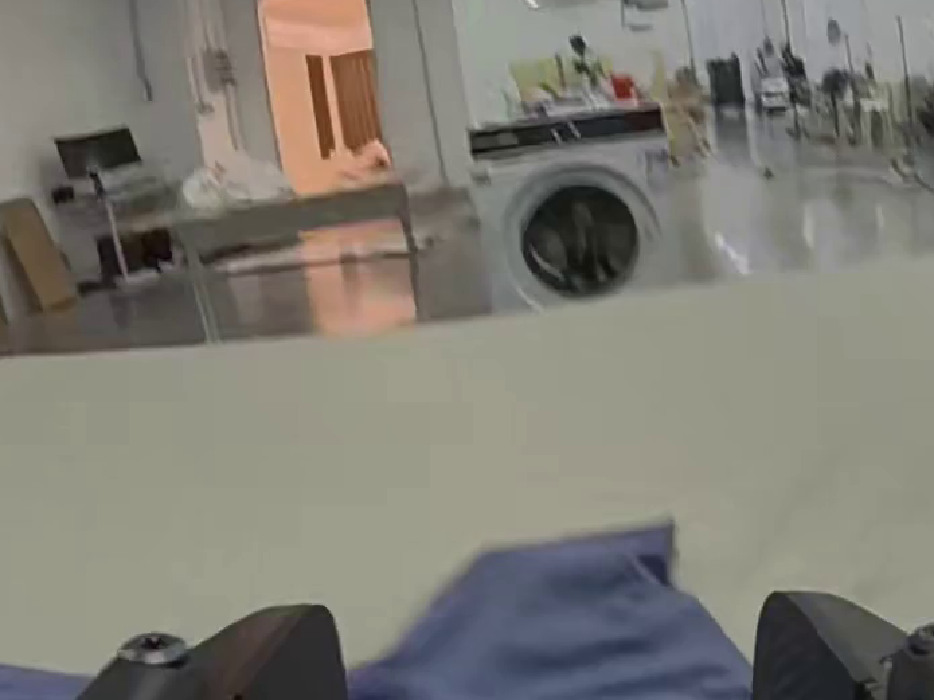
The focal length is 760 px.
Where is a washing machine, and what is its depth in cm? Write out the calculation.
Position in the image: (563, 183)
Opposite edges: (479, 218), (652, 199)
Size in pixels = √((652 - 479)² + (218 - 199)²) = 174 px
Real size ≈ 51.8 cm
Distance from the camera = focal length × real size / size in pixels = 760 × 51.8 / 174 = 226.3 cm
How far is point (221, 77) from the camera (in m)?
6.894
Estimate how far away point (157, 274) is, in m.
5.896
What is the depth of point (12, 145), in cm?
504.0
